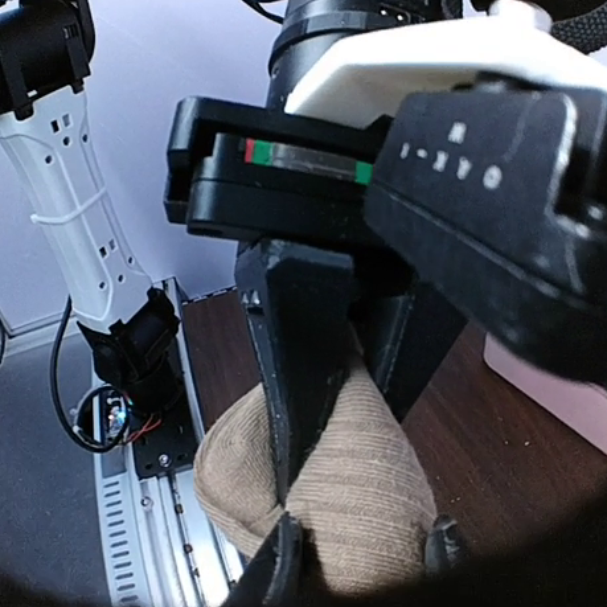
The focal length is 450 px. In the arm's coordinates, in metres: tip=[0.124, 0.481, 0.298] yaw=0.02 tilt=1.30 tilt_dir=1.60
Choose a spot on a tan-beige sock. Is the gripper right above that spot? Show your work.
Tan-beige sock: pixel (361, 497)
Spot straight below the gripper: (365, 535)
Error right in the picture: about -0.001 m
Error up in the picture: about 0.004 m
Picture right, in the arm's axes = (cos(yaw), sin(yaw)) = (cos(0.02), sin(0.02)) = (1.000, 0.020)
Picture up, in the arm's axes = (-sin(yaw), cos(yaw)) = (-0.020, 1.000)
Move = error right * picture right + error up * picture up = -0.001 * (1.000, 0.020) + 0.004 * (-0.020, 1.000) = (-0.001, 0.004) m
Target = tip + move = (0.124, 0.481) + (-0.001, 0.004) = (0.123, 0.485) m
Distance to move = sqrt((-0.001)^2 + 0.004^2) = 0.004 m
Lined up (within 0.02 m)? 0.004 < 0.02, so yes
